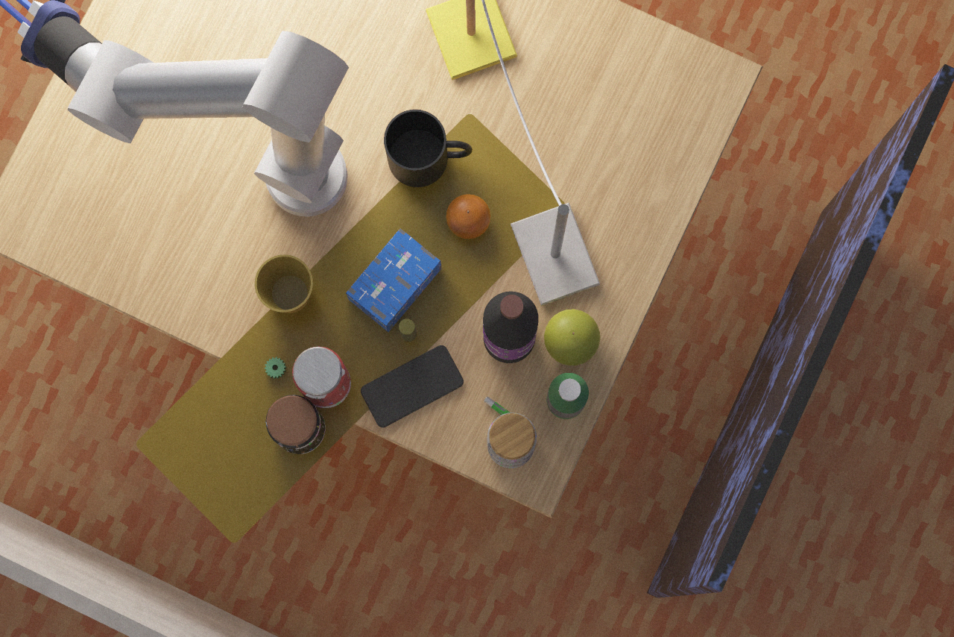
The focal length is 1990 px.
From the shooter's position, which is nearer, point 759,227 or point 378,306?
point 378,306

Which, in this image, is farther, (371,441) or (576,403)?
(371,441)

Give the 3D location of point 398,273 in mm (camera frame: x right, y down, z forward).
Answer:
(-113, -65, 2853)

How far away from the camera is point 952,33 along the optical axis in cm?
366.5

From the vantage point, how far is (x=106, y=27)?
2976 millimetres

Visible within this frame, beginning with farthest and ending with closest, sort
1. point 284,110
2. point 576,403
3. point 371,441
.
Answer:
point 371,441 → point 576,403 → point 284,110

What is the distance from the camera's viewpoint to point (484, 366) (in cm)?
289.8

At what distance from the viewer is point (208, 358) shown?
3584 mm

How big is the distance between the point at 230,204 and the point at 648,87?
2.108ft

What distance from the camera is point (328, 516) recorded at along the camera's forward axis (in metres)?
3.54

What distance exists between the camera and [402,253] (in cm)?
285.8

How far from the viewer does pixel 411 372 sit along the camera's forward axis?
2.89m

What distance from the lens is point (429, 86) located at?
296.0 cm

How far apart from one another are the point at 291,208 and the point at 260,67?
55.6cm

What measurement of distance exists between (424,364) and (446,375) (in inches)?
1.39

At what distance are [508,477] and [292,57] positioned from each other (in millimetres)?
810

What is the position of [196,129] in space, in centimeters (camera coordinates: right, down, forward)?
(-41.6, -28.0, 295.2)

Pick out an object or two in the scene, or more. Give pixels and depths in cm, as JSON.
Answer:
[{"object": "cup", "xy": [284, 283], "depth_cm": 291.2}, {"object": "cylinder", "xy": [408, 330], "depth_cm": 283.1}]
